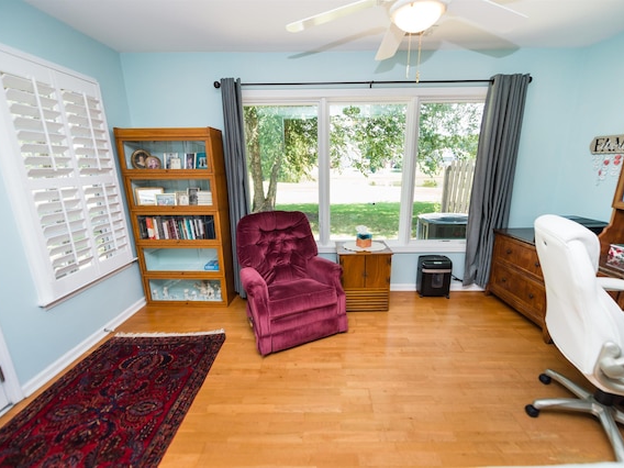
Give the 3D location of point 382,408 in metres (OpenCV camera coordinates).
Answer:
(0.43, 1.04, 1.59)

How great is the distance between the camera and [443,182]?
2917mm

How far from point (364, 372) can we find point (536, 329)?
167 cm

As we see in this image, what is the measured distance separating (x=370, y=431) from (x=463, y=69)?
3.11 m

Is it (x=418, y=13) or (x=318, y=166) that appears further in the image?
(x=318, y=166)

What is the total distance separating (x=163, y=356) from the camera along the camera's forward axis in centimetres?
209

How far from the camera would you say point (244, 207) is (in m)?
2.80

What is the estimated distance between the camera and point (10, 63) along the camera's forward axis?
1.67 metres

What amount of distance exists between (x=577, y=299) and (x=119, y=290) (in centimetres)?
329

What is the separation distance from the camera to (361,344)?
2.17 metres

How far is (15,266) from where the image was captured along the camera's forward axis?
1745 millimetres

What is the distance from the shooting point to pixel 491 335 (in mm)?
2229

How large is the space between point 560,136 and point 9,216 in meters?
4.58

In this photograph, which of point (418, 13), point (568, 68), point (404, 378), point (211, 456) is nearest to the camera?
point (418, 13)

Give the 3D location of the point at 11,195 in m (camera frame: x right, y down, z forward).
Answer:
(-1.84, -0.24, 1.71)

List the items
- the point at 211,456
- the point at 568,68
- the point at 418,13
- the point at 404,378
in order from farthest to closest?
the point at 568,68, the point at 404,378, the point at 211,456, the point at 418,13

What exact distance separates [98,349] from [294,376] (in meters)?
1.60

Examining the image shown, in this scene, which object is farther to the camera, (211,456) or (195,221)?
(195,221)

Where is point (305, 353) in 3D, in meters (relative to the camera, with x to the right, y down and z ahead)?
(-0.04, 0.92, 2.08)

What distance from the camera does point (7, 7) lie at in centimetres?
170

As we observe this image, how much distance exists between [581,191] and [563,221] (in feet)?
6.49

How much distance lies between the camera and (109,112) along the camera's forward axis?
2.52 m

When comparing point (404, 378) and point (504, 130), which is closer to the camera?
point (404, 378)
